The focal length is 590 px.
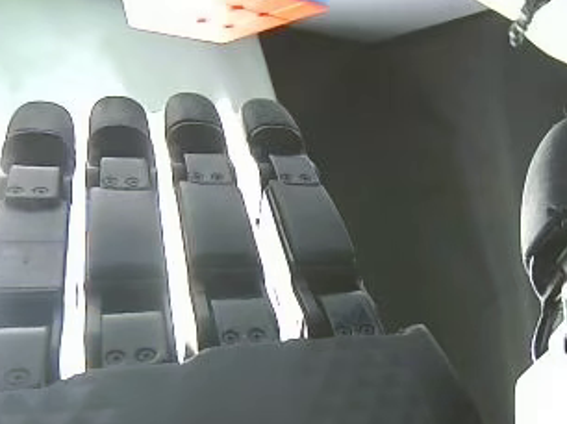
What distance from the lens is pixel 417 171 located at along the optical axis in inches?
35.58

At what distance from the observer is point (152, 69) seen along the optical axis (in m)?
0.630

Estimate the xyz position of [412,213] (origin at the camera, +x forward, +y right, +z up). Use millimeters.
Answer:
(896, 195, -2)

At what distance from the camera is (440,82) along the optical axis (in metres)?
0.904

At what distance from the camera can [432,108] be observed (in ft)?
2.975

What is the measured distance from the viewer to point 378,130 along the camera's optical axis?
0.928 m

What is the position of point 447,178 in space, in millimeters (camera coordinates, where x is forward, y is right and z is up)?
(891, 246, 51)

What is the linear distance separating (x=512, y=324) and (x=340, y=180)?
13.47 inches

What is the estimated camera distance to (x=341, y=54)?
0.946 meters

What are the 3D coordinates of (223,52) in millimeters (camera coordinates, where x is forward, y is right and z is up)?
(727, -66, 178)

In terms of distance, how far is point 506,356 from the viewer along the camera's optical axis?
83.3cm

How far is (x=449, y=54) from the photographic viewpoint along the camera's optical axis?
90.1 cm

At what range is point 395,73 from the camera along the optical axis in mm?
930
